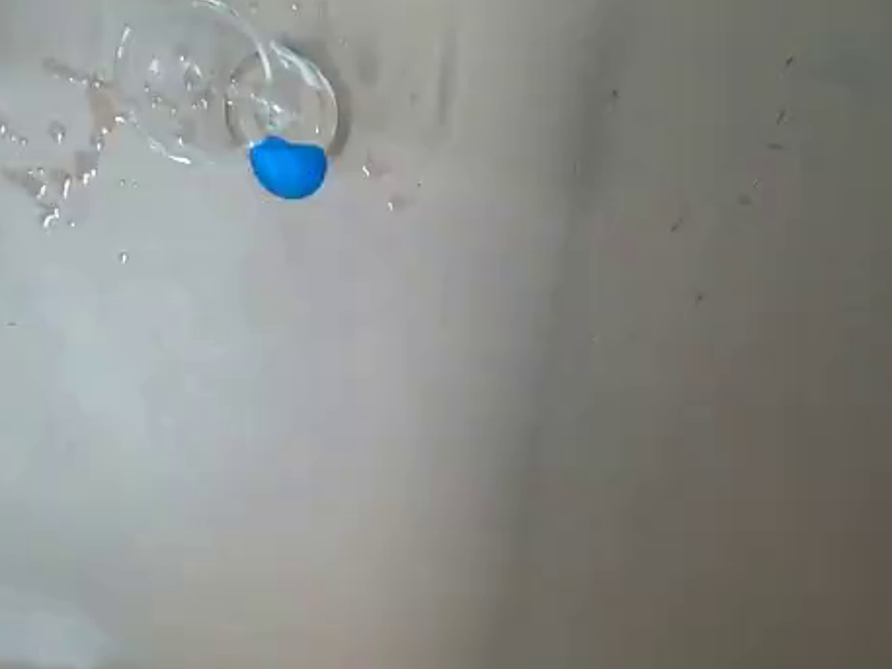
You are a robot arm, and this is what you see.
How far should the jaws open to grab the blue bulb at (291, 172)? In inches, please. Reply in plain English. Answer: My estimate is 1.4 in.
